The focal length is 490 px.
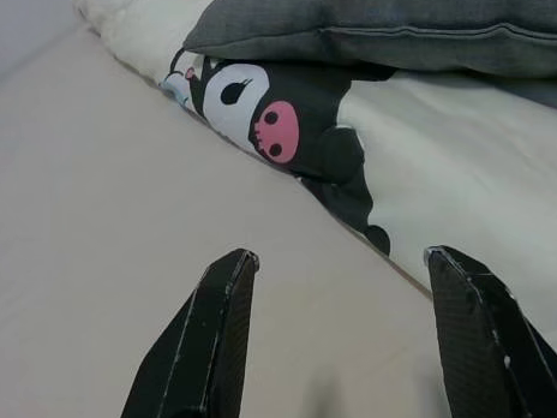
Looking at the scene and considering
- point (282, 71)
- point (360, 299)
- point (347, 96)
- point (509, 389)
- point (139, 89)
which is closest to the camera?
point (509, 389)

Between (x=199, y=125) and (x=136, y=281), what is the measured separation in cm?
15.1

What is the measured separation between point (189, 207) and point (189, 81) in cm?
11.1

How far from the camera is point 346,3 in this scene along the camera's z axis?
28.1 centimetres

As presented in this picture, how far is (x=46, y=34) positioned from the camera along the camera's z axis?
838 mm

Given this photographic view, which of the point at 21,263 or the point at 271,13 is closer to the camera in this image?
the point at 271,13

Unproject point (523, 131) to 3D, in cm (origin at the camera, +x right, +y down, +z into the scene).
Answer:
(11.8, -3.7, 23.0)

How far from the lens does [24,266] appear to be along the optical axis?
41.3 cm

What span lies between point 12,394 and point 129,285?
94 mm

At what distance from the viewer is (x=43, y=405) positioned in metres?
0.30

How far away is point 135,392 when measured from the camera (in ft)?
0.23

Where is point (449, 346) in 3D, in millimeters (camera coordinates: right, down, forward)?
(34, 27, 97)

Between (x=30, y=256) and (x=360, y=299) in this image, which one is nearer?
(x=360, y=299)

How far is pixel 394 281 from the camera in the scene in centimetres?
24.2

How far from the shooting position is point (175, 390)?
0.07 meters

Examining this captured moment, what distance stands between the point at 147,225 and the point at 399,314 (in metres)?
0.21

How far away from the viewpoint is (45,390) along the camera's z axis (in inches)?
11.94

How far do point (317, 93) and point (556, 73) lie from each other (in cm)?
13.1

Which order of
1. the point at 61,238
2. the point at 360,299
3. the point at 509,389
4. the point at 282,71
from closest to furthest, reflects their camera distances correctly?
the point at 509,389
the point at 360,299
the point at 282,71
the point at 61,238

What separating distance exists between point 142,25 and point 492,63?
1.263 ft

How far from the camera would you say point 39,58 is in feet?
2.78

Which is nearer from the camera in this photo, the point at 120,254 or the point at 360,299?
the point at 360,299

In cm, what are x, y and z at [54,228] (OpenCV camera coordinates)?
(-18.9, 1.7, 43.0)
